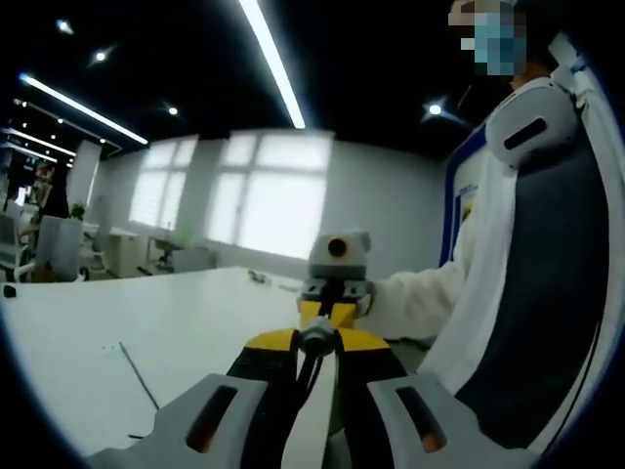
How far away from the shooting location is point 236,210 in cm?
264.4

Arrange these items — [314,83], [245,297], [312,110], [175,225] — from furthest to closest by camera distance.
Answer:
[175,225]
[312,110]
[314,83]
[245,297]

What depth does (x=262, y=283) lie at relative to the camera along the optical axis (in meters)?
1.630

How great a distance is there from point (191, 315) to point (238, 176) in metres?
2.345

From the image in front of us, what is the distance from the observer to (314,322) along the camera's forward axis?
12.0 centimetres

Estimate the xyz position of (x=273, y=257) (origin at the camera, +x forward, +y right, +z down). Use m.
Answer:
(2.559, -0.530, 0.269)

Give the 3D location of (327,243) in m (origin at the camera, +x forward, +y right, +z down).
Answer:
(0.265, 0.015, 0.010)

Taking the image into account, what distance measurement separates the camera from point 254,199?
103.60 inches

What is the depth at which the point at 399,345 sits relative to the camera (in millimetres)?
1287

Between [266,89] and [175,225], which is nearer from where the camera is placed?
[266,89]

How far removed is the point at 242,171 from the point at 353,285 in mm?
2832

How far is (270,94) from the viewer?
2.144 meters

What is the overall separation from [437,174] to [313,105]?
6.291 feet

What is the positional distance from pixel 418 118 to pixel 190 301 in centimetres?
296.9

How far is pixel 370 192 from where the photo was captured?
98.84 inches

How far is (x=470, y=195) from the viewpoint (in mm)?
1817

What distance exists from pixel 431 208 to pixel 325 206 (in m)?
1.412

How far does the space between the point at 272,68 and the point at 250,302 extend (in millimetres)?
1855

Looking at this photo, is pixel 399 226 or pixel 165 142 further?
pixel 165 142

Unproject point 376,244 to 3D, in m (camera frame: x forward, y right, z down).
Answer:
(2.464, 0.740, 0.106)

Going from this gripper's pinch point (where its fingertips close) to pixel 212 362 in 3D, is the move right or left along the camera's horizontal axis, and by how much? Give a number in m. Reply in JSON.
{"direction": "left", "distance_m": 0.302}

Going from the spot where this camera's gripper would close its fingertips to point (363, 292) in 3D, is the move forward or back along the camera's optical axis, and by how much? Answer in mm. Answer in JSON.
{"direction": "forward", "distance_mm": 105}

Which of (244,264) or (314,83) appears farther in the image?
(244,264)

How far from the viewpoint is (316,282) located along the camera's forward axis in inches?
9.99

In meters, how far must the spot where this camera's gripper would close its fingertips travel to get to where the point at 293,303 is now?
1.219

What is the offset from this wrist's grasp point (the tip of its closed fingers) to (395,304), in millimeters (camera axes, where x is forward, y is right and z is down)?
(212, 135, 60)

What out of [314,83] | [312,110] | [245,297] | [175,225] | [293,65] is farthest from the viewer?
[175,225]
